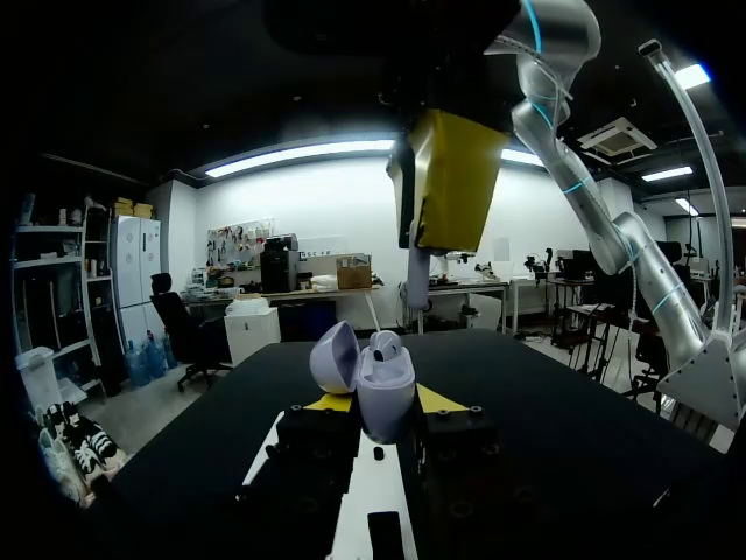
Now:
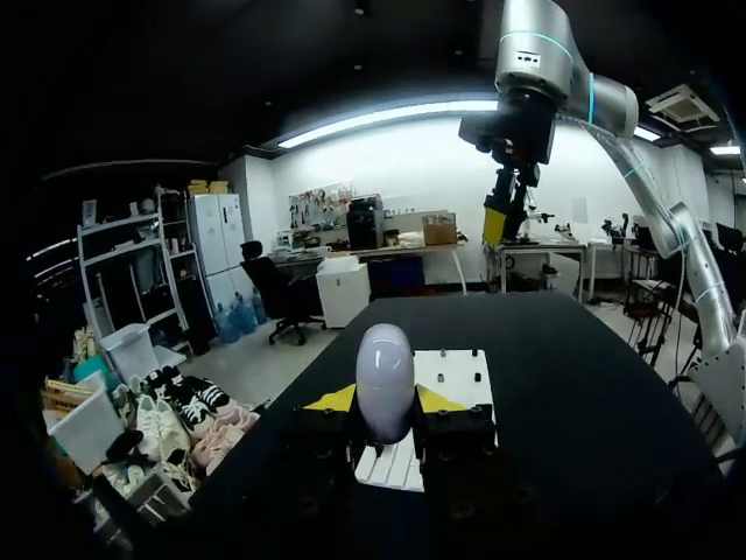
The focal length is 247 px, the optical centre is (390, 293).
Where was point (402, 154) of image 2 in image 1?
[323, 194]
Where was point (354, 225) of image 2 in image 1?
[268, 266]
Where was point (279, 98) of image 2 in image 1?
[215, 123]
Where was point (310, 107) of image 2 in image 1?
[241, 137]
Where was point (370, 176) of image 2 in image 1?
[291, 215]
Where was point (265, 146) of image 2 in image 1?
[193, 173]
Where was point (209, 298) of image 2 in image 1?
[121, 333]
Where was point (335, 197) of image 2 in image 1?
[252, 236]
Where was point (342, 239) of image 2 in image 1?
[255, 281]
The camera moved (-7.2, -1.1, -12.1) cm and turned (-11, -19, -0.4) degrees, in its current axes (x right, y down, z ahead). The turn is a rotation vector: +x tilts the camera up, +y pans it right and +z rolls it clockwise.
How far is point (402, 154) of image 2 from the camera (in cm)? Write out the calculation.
Match in image 1: (323, 194)
Lens distortion: too large to triangulate
Depth: about 288.6 cm
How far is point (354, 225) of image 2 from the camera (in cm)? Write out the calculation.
Match in image 1: (268, 266)
Lens distortion: too large to triangulate
Depth: about 283.2 cm
